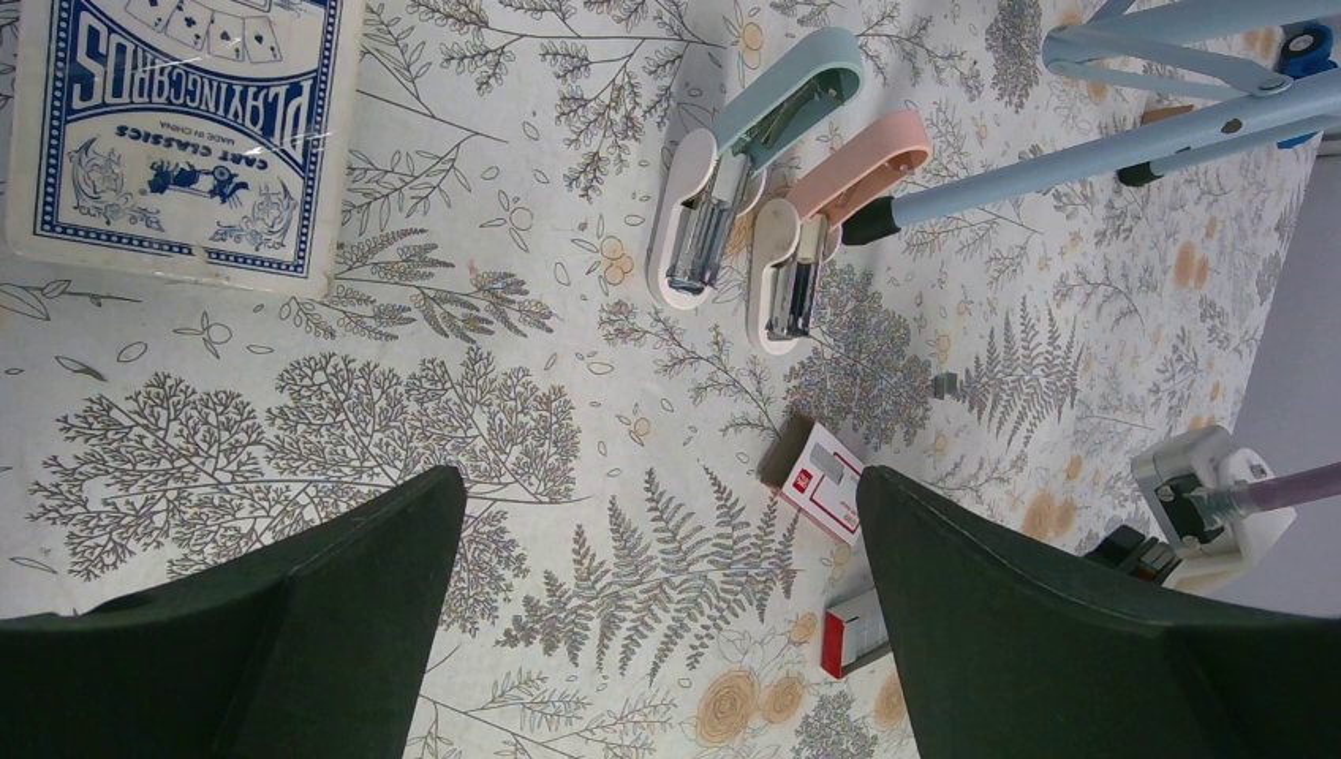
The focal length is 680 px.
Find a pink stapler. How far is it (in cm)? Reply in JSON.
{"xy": [797, 225], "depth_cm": 27.1}
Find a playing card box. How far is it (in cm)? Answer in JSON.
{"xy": [184, 109], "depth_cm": 16.1}
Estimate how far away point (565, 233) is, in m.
0.243
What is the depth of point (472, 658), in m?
0.252
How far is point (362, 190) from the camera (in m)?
0.203
